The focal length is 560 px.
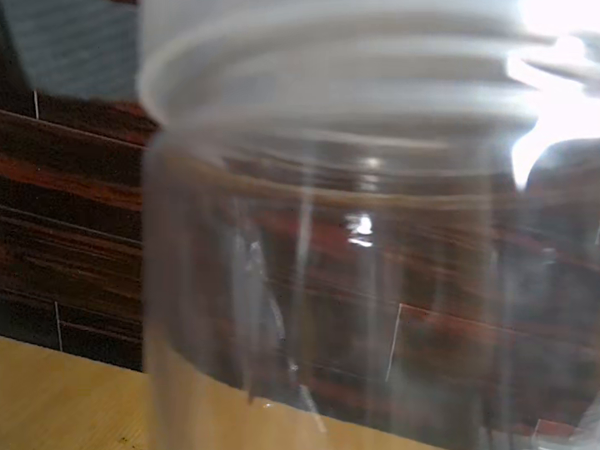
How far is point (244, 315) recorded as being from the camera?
77 millimetres

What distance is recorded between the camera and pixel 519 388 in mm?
68

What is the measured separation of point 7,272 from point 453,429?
2.791 feet

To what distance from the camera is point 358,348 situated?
62 millimetres

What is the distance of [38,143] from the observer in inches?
29.60

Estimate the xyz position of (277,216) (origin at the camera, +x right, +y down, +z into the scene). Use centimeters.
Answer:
(-0.2, 0.0, 6.6)

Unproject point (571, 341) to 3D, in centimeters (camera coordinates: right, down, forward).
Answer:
(4.1, 1.6, 7.7)

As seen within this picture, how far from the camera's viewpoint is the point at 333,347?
63 mm

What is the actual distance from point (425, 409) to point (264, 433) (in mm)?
22

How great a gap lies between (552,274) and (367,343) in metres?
0.03

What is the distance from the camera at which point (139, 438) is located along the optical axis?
633mm

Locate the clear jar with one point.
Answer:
[414,330]

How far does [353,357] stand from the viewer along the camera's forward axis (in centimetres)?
6.2

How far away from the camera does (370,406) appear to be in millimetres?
61
